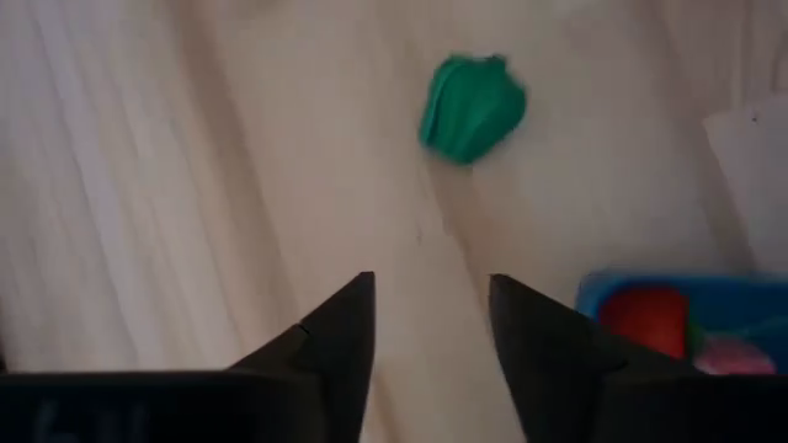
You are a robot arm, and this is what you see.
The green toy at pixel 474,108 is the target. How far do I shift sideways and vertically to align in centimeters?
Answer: 2.8 to the right; 4.2 up
